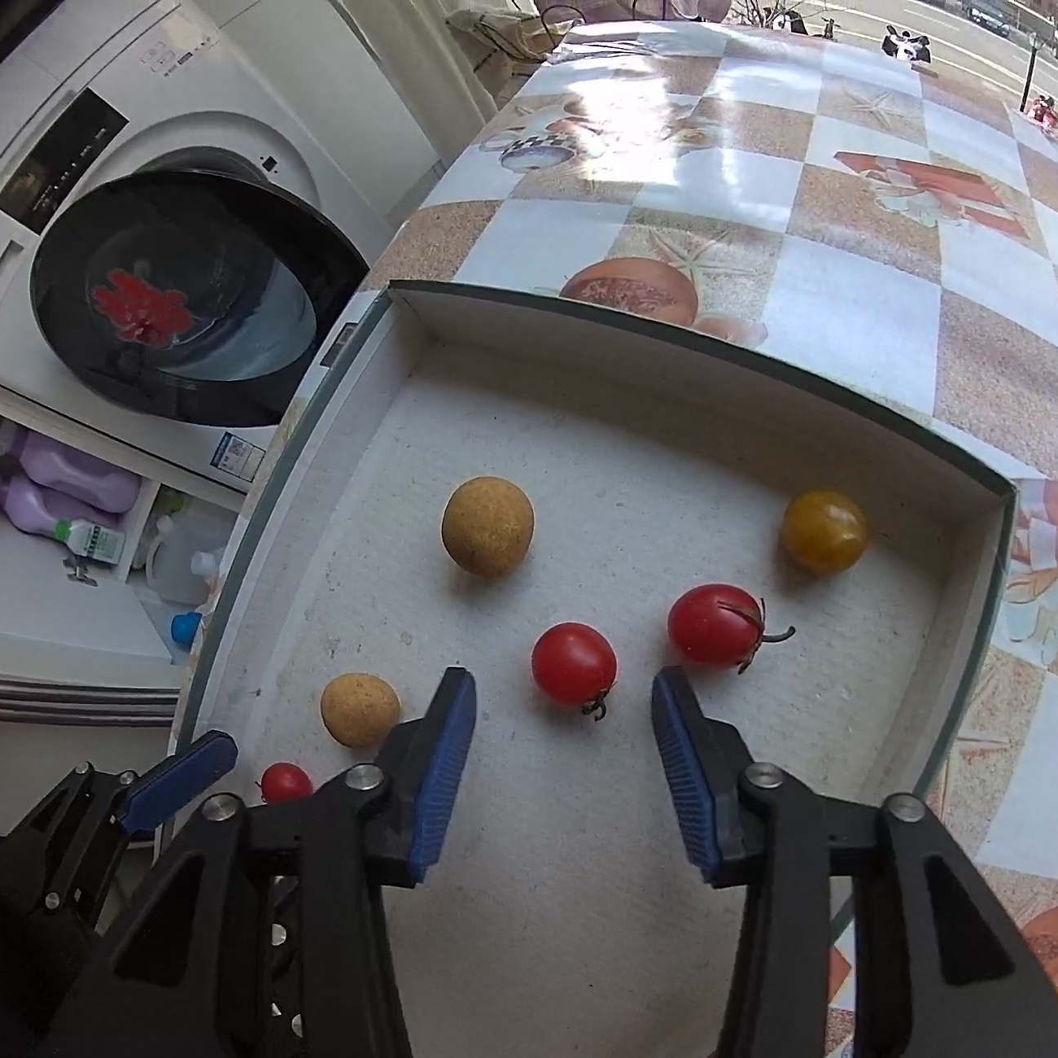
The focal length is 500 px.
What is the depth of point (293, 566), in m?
0.17
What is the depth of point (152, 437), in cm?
58.7
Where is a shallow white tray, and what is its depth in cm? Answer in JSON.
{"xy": [973, 587], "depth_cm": 9.5}
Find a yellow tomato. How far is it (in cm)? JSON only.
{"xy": [824, 531], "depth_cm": 11.2}
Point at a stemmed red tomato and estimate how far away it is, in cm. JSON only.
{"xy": [717, 625], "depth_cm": 11.3}
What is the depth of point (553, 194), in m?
0.19
